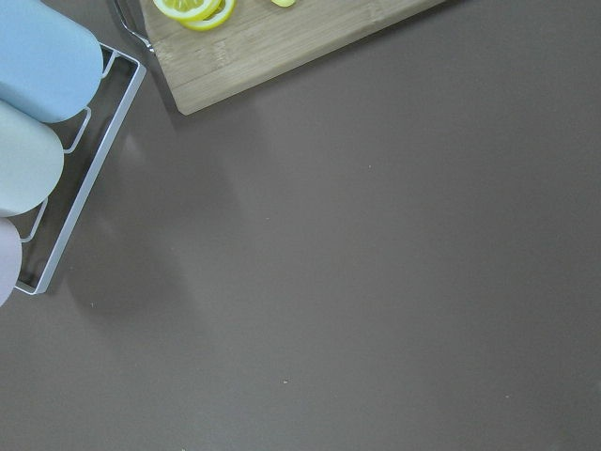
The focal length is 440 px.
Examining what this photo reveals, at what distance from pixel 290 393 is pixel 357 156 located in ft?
0.703

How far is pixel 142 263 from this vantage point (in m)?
0.391

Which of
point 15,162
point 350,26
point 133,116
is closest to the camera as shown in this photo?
point 15,162

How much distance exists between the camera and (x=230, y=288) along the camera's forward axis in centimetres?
38.6

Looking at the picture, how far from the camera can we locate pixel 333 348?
37.9cm

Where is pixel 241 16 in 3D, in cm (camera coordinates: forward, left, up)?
(37.1, 5.0, 18.0)

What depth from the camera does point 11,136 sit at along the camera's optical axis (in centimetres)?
27.7

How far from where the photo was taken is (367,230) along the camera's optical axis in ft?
1.242

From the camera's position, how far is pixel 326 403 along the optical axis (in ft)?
1.243

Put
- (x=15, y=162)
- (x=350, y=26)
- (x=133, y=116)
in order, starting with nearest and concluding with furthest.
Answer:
(x=15, y=162)
(x=350, y=26)
(x=133, y=116)

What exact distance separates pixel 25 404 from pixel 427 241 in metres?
0.390

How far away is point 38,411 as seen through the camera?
0.395 metres

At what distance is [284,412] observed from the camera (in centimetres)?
38.1

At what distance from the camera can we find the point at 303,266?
0.382 m

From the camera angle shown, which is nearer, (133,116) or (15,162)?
(15,162)

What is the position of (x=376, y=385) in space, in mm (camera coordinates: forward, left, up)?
(376, -65, -136)

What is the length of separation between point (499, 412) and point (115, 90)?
0.437 metres

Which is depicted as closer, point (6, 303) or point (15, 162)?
point (15, 162)

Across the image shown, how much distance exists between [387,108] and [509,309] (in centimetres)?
20.1

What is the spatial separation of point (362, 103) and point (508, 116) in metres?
0.124

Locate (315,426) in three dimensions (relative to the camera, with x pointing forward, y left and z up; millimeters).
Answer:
(379, -13, -172)

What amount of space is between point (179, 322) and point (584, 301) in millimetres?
348

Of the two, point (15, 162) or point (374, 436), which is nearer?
point (15, 162)
